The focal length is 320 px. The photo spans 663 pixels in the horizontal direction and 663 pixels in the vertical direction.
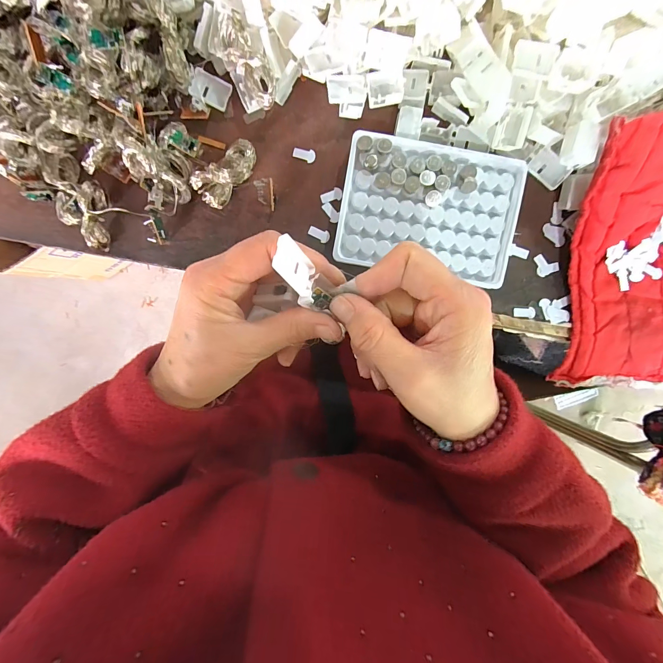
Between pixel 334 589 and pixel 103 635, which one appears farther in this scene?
pixel 334 589

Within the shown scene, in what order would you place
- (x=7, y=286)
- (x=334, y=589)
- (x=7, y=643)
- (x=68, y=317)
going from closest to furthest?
(x=7, y=643) → (x=334, y=589) → (x=7, y=286) → (x=68, y=317)

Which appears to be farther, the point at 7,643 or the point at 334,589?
the point at 334,589

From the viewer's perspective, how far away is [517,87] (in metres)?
0.220

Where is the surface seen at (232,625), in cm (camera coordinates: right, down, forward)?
(-5.2, 15.3, 16.9)

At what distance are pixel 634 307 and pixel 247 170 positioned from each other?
319 mm

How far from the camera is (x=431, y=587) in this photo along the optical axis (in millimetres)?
194

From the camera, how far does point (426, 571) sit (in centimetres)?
20.1

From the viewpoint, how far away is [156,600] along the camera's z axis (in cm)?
15.2

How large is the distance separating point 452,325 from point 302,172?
177mm

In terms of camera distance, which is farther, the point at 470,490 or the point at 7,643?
the point at 470,490

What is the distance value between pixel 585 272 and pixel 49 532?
1.364 ft

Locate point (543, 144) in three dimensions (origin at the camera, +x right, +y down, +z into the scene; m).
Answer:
(0.155, -0.136, 0.236)

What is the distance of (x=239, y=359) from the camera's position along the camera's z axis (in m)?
0.182

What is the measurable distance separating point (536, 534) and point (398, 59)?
1.071ft

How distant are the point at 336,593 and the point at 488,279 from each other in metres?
0.233

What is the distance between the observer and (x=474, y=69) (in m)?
0.214

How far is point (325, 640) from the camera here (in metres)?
0.165

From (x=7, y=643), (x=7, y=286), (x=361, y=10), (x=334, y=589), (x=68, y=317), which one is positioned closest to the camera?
(x=7, y=643)

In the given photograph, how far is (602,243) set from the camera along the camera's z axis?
245 mm

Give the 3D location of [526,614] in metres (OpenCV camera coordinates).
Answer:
(0.103, 0.149, 0.170)

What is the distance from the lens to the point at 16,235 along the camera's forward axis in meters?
0.260

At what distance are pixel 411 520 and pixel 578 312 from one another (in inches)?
8.11
